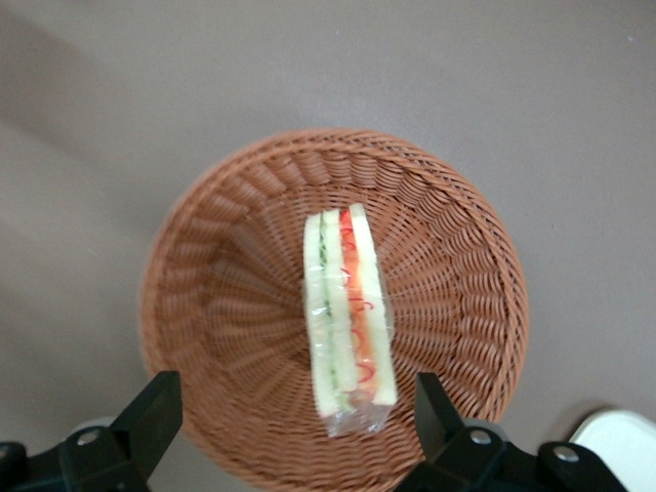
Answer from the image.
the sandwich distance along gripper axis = 0.086 m.
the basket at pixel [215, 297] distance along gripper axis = 0.179 m.
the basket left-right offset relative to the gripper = 0.086 m to the left.
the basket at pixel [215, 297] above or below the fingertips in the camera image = Above.
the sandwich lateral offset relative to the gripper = 0.025 m to the right.
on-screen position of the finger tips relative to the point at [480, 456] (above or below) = Above.
